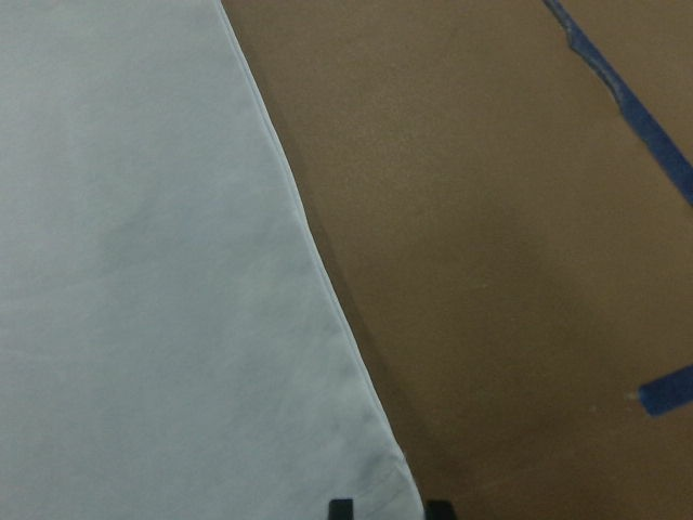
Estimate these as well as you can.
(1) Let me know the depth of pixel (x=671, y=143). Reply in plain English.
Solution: It's 19.8 cm away.
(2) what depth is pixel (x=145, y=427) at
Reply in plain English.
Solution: Roughly 18.2 cm from the viewpoint.
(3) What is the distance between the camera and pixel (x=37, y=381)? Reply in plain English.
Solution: About 19.5 cm from the camera.
